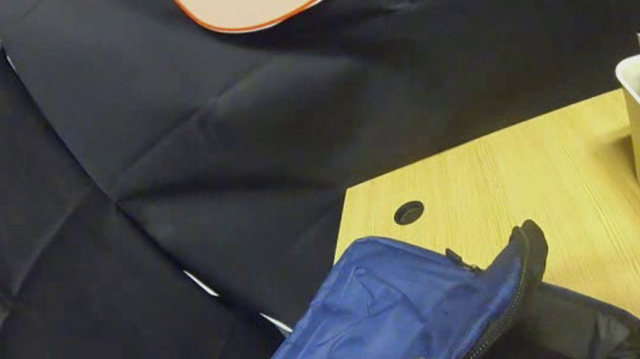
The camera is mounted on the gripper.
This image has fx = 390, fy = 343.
In this photo, of the blue schoolbag @ column 381, row 328 and the surface at column 278, row 268, the more distant one is the surface at column 278, row 268.
The estimated depth of the surface at column 336, row 64 from the camera is fifty-nine centimetres.
Comparing the surface at column 110, row 244 with the surface at column 228, row 322, the nearer to the camera is the surface at column 110, row 244.
Between the surface at column 599, row 56 and the surface at column 138, row 259, the one lying at greater depth is the surface at column 138, row 259.
By my estimate, the surface at column 333, row 83 is sixty-two centimetres from the camera.
A string stretched from the surface at column 336, row 64 to the blue schoolbag @ column 381, row 328 would measure forty-five centimetres.
